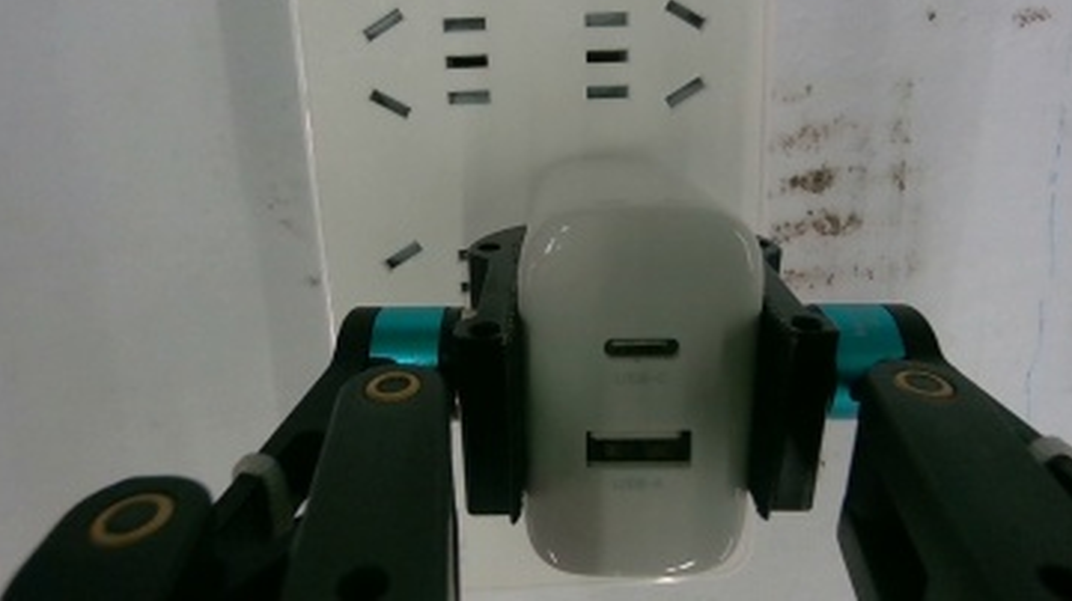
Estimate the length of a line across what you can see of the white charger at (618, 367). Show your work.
True size ≈ 2.9 cm
Edges: (528, 360), (750, 378)
Apparent size = √((750 - 528)² + (378 - 360)²) = 223 px
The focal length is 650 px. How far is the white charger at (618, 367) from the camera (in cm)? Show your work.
Depth = focal length × true size / apparent size = 650 × 2.9 / 223 = 8.5 cm
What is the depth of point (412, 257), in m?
0.12
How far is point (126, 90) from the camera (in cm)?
14.2
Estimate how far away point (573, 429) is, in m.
0.08
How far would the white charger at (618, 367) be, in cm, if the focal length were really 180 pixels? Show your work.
Depth = focal length × true size / apparent size = 180 × 2.9 / 223 = 2.3 cm
